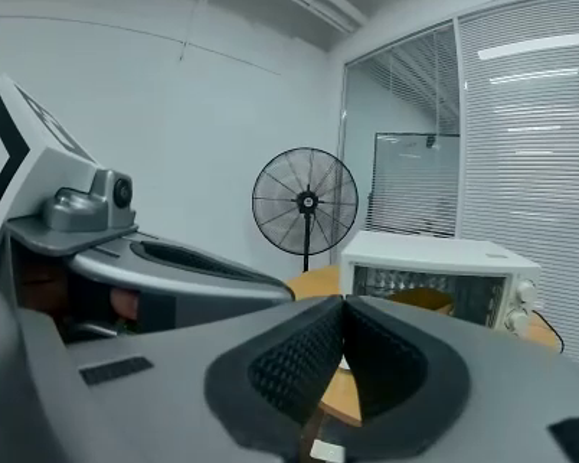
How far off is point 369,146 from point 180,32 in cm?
174.1

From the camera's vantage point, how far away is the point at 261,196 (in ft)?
5.288

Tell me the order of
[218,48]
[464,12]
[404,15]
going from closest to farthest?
[464,12] → [404,15] → [218,48]

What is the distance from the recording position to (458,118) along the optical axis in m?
0.877

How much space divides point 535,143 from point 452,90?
58.8 cm

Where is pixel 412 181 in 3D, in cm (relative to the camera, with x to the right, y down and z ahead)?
(78.6, -31.2, 122.0)

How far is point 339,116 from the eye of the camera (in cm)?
172.3

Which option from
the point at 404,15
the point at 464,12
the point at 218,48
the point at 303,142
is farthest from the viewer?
the point at 303,142

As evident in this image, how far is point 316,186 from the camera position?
5.370 ft

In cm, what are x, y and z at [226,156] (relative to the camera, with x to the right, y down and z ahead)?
(-50.3, -56.1, 165.3)

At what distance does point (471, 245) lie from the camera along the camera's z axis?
17.67 inches

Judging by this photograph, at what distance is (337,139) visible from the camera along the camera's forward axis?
1.773m

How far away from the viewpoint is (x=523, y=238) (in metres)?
0.668

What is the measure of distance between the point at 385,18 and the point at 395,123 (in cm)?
99.8

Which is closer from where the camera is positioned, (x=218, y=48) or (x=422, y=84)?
(x=422, y=84)

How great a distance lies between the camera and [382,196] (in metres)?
1.457

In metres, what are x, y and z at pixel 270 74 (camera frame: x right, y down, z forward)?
(-0.237, -1.334, 1.623)

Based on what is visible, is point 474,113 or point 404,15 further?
point 404,15

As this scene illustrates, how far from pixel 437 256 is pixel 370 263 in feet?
0.472

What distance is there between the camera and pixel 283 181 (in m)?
1.618

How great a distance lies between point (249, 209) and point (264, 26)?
1.643 meters

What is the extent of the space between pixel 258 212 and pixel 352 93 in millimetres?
1301
